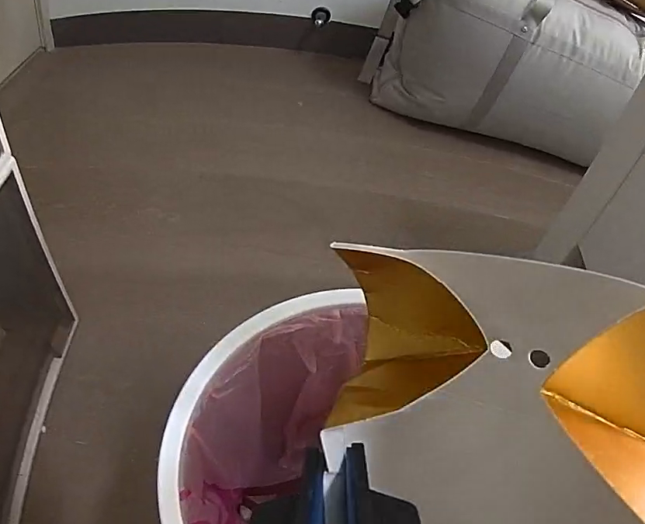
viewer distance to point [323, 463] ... 10.3cm
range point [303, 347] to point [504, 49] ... 70.8cm
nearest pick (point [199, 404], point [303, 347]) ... point [199, 404]
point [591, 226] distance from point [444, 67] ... 47.6cm
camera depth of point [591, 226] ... 50.6cm
